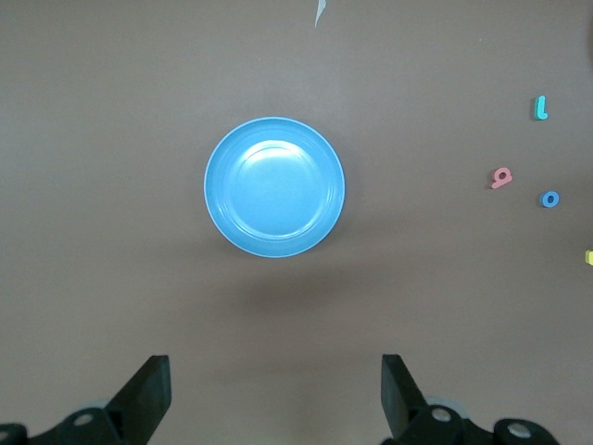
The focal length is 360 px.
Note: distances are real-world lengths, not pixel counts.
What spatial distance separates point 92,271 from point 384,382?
527 millimetres

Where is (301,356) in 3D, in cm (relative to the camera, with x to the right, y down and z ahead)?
(0.4, 20.9, 57.6)

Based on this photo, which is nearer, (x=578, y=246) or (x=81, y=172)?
(x=81, y=172)

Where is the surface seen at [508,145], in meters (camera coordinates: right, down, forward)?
(0.309, -0.120, 0.527)

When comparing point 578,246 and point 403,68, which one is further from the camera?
point 578,246

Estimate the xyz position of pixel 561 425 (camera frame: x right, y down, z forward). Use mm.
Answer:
(452, 343, 617)

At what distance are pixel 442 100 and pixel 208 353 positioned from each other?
522 mm

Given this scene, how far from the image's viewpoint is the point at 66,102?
494 mm

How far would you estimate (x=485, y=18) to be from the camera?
19.40 inches

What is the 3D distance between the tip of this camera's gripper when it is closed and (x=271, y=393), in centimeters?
47.4

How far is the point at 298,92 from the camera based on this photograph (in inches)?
19.82

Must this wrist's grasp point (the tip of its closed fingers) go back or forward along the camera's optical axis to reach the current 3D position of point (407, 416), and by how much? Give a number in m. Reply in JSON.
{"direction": "back", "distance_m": 0.049}

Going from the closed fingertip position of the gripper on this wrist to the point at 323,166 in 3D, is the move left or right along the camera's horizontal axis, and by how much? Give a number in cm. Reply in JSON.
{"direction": "right", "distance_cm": 4.5}

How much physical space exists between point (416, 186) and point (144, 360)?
503mm

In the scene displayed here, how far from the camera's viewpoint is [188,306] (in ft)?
1.819

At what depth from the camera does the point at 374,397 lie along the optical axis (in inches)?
23.36

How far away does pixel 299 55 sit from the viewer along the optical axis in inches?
19.46

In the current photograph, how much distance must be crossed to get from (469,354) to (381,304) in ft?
0.576

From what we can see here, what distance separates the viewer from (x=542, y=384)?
1.973 ft

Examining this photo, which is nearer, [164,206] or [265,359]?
[164,206]

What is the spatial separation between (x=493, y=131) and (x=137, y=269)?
0.568m

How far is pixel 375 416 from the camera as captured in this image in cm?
60.1

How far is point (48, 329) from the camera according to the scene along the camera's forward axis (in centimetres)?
55.4

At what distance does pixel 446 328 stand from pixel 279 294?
0.903 ft

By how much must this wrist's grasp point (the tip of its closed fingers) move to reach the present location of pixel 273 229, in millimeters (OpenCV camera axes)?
(-27, -58, 363)
